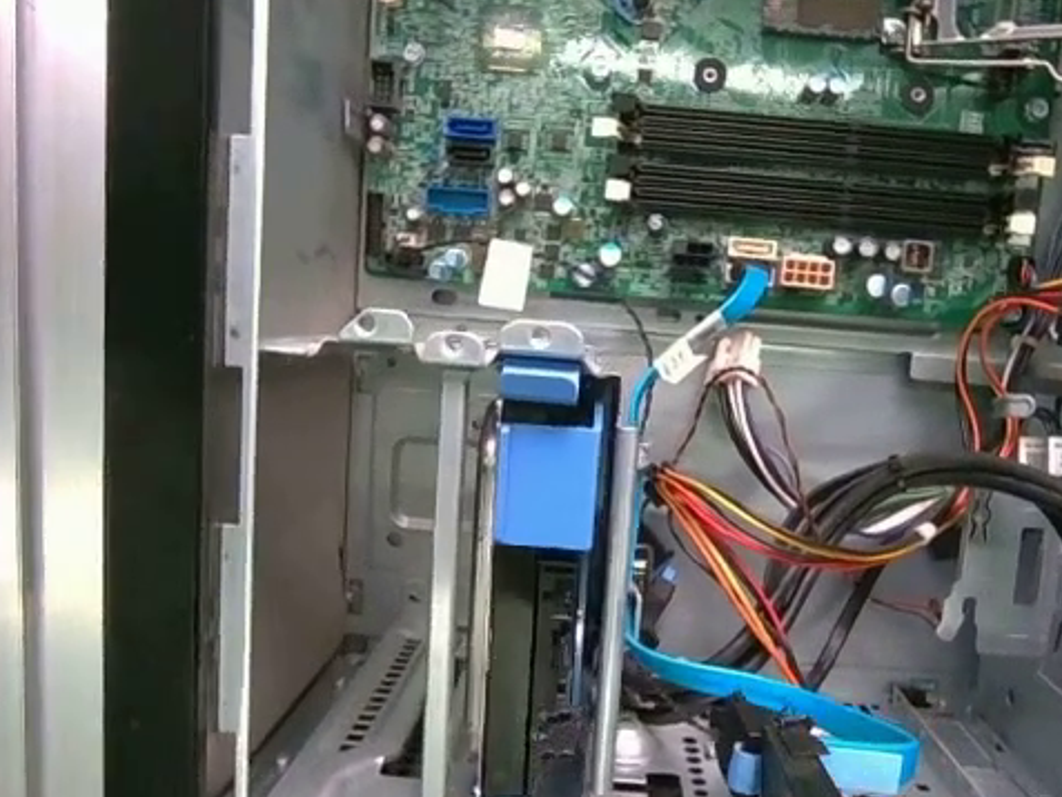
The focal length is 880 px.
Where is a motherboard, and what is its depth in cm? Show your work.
Pixel: (653, 87)
Endpoints: (371, 85), (1052, 110)
Size in pixels = sqrt((1052 - 371)^2 + (110 - 85)^2) = 681 px
Actual size ≈ 24.3 cm
Distance = focal length * actual size / size in pixels = 880 * 24.3 / 681 = 31.4 cm
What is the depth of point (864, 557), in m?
0.279
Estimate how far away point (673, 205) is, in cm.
31.5
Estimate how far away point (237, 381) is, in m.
0.177
